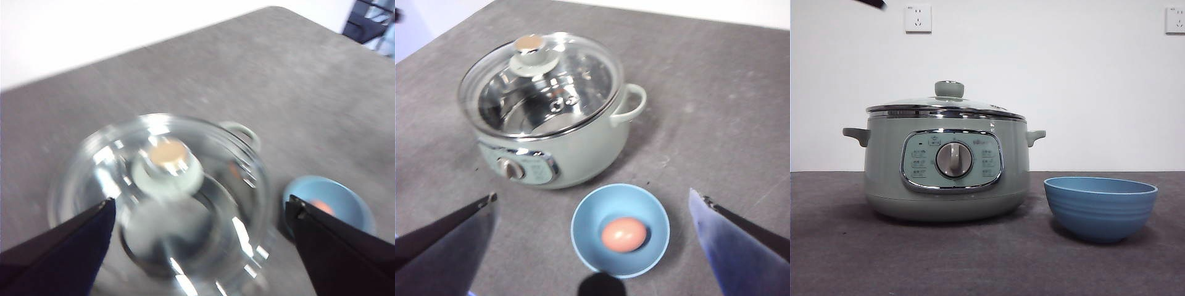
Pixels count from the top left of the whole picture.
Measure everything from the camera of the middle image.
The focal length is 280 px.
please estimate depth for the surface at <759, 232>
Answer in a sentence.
Seen from the camera, the surface at <759, 232> lies at a depth of 9.5cm.
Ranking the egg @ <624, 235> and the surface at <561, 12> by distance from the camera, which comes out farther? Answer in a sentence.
Of the egg @ <624, 235> and the surface at <561, 12>, the more remote from the camera is the surface at <561, 12>.
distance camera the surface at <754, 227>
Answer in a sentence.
Relative to the camera, the surface at <754, 227> sits at a depth of 9.9cm.
